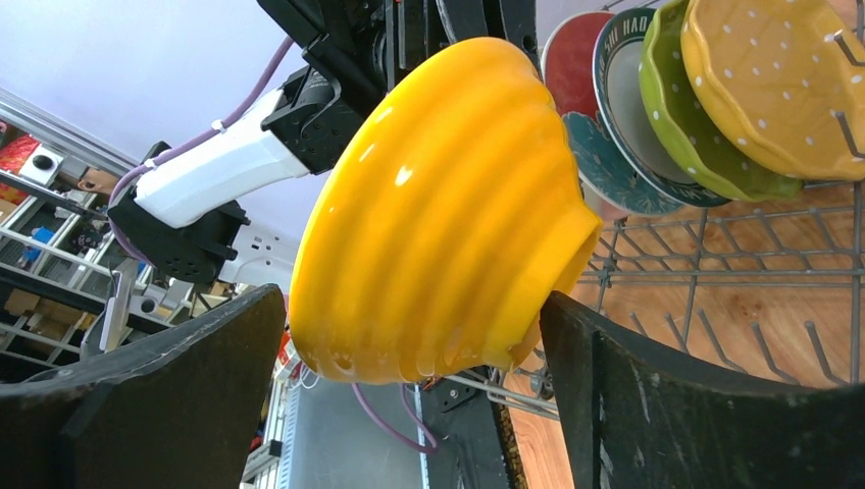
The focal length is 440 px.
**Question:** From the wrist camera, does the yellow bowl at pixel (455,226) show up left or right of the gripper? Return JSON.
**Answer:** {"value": "right"}

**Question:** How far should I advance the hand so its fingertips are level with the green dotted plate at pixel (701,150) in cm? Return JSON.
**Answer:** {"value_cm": 18.4}

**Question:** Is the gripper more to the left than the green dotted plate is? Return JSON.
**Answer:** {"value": true}

